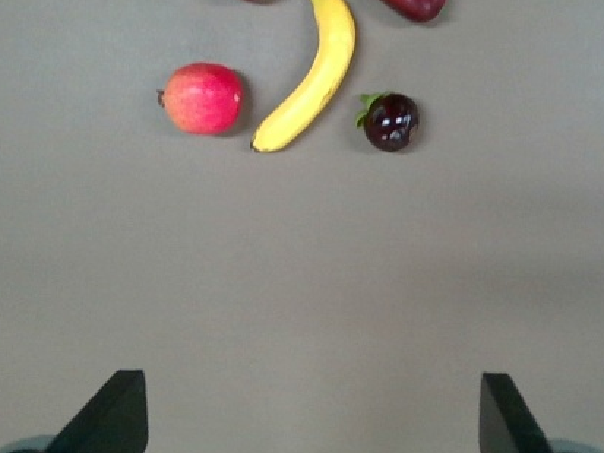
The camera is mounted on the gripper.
[request] Estimate how far the surface at [360, 330] lies from the surface at [16, 320] in the physical scene.
1) 416 mm 2) 275 mm
[reply] 1
[request] How far does the surface at [252, 54] sit from the surface at [360, 237]?
1) 121 mm 2) 237 mm
[reply] 2
[request] what's the real distance the surface at [125, 193] to the surface at [117, 202]
[reply] 14 mm.
[request] In this photo, does the surface at [360, 330] lie less than 270 mm from the point the shot was taken from?
1) No 2) Yes
[reply] 1
